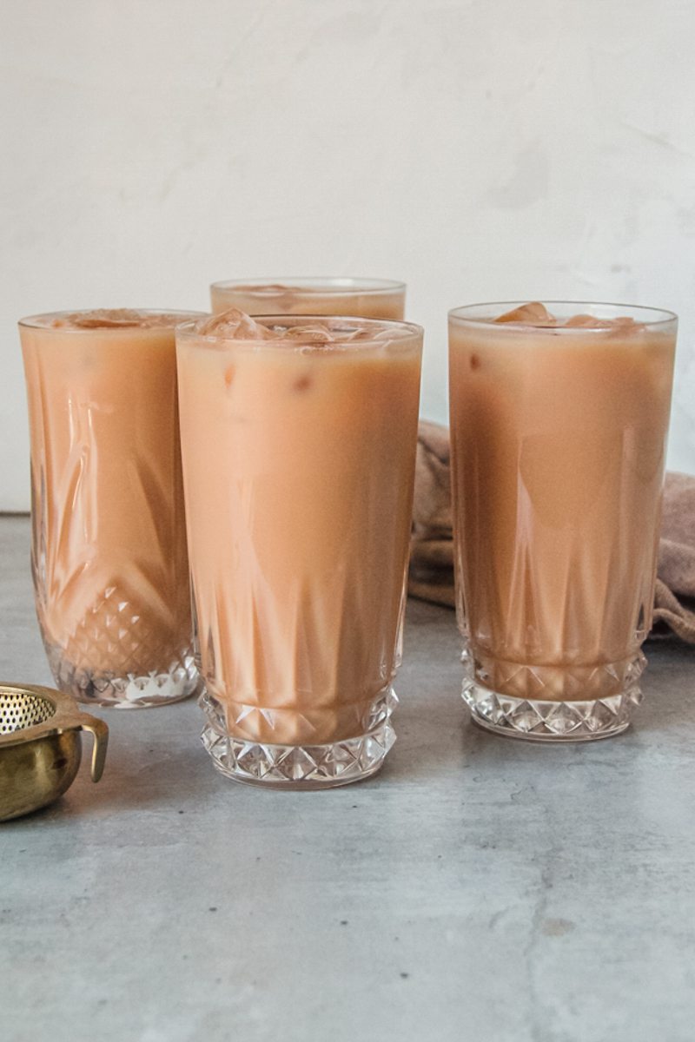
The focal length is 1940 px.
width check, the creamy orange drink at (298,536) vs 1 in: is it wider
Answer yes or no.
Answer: yes
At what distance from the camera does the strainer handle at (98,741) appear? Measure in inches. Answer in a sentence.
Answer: The z-distance from the camera to the strainer handle at (98,741) is 23 in.
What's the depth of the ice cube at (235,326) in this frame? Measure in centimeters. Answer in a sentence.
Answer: The ice cube at (235,326) is at a depth of 60 cm.
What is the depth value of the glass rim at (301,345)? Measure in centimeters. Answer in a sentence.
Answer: The glass rim at (301,345) sits 58 cm from the camera.
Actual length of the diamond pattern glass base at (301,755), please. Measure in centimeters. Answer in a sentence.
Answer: Tip to tip, the diamond pattern glass base at (301,755) measures about 6 cm.
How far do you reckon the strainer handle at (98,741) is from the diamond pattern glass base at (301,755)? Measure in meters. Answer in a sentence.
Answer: A string stretched from the strainer handle at (98,741) to the diamond pattern glass base at (301,755) would measure 0.07 m.
